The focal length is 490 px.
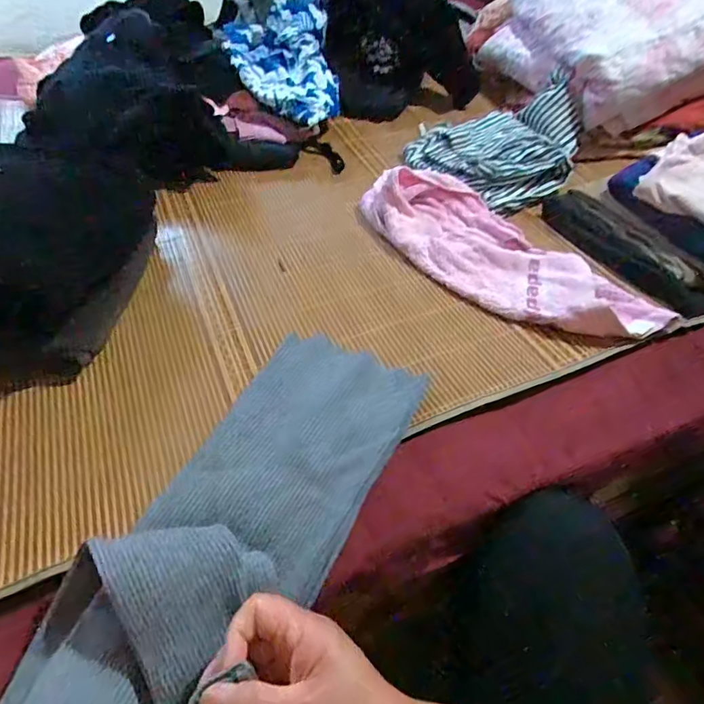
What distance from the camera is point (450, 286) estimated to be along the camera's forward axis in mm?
661

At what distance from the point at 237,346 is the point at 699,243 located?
0.603m

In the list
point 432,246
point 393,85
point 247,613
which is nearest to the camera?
point 247,613

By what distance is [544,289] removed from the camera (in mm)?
644

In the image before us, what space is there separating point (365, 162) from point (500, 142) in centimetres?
24.1

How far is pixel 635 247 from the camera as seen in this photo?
0.671 meters

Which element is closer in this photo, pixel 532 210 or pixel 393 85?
pixel 532 210

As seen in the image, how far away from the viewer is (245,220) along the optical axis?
0.760 m

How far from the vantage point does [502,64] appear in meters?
1.031

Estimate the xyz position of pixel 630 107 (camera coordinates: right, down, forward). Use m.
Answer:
(0.498, -0.437, 0.872)

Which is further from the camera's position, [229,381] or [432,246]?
[432,246]

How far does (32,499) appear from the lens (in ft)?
1.468

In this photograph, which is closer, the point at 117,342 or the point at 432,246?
the point at 117,342

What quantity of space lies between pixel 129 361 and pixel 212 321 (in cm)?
10.6

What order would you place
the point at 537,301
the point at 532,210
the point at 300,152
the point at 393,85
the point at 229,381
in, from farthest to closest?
the point at 393,85
the point at 300,152
the point at 532,210
the point at 537,301
the point at 229,381

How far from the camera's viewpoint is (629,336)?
570 millimetres

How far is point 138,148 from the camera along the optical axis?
0.765m

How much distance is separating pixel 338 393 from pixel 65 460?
27.8 cm

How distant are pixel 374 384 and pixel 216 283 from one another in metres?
0.273

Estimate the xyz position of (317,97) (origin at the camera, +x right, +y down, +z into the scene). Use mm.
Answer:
(-63, -465, 891)

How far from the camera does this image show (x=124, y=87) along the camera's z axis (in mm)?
766

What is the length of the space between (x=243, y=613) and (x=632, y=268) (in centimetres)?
64.8

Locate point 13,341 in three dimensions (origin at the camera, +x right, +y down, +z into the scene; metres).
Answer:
(-0.360, -0.011, 0.518)
